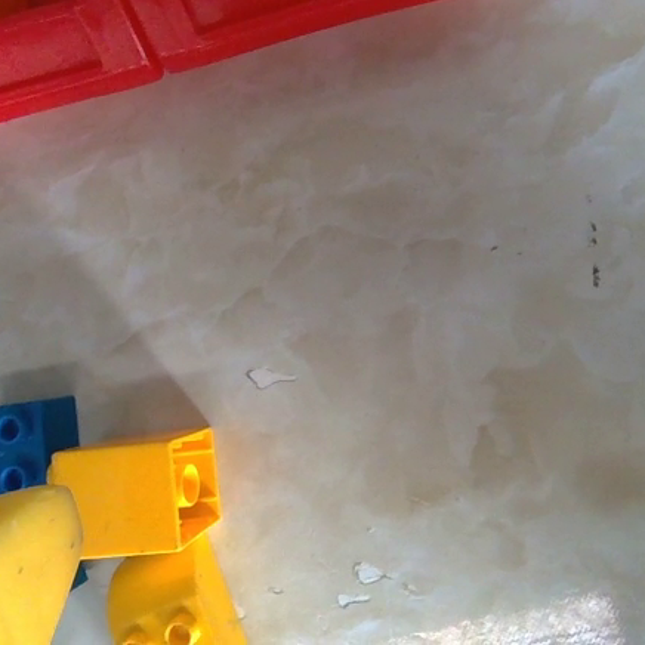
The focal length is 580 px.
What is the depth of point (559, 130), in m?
0.19
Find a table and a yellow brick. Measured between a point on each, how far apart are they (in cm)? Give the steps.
Table: pixel (481, 306), depth ≈ 19.1 cm
Yellow brick: pixel (133, 494), depth ≈ 16.9 cm
Gap in the image plane ≈ 11.9 cm
Depth gap = 19.1 - 16.9 = 2.2 cm
Distance = sqrt(gap in the image plane^2 + depth gap^2) = sqrt(11.9^2 + 2.2^2) = 12.1 cm
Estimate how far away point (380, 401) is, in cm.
19.3
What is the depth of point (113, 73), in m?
0.18
